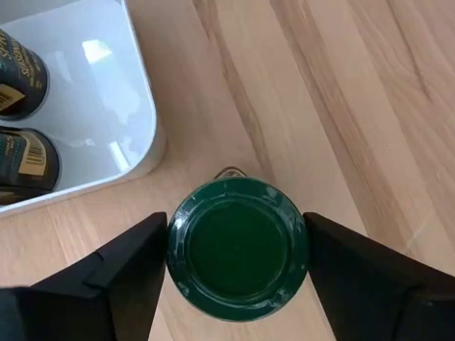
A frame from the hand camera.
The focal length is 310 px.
Q: For a 2.8 centimetres opening, is the green-lidded spice jar narrow enough?
A: no
Q: Compute the depth of the white tray in camera coordinates. (in centimetres) Roughly is fine. Just the number.
A: 20
